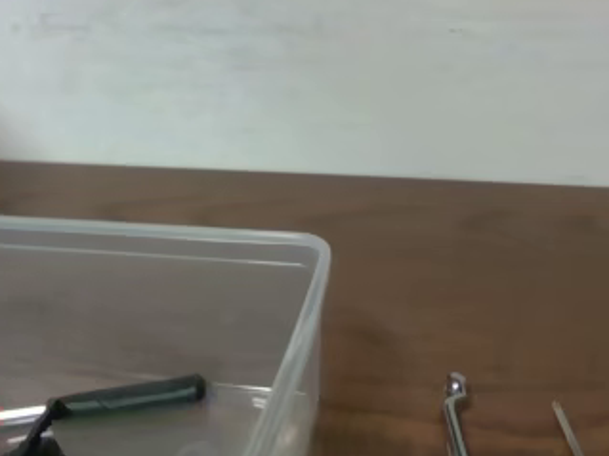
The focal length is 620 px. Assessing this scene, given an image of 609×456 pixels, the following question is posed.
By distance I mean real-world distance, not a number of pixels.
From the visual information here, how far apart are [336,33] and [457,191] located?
0.183m

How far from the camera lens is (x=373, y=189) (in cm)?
59.9

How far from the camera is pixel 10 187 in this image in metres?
0.648

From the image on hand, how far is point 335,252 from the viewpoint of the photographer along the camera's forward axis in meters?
0.498

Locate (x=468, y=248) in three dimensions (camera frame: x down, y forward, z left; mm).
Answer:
(17, 492, -134)

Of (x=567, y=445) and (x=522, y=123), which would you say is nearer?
(x=567, y=445)

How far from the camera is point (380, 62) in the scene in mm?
570

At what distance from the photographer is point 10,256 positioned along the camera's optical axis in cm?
34.9

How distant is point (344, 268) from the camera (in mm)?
477

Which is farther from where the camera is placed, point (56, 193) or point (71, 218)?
point (56, 193)

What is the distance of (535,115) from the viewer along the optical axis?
0.560 metres

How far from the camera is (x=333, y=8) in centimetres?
55.8

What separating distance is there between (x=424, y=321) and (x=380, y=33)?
0.918 ft

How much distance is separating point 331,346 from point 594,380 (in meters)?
0.162

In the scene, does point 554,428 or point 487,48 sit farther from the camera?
point 487,48

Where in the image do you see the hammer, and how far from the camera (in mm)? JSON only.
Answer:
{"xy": [10, 420], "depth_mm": 347}

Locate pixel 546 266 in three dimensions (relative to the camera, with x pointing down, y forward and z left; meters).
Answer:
(0.029, 0.461, -0.187)

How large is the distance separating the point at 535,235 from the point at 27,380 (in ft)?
1.275
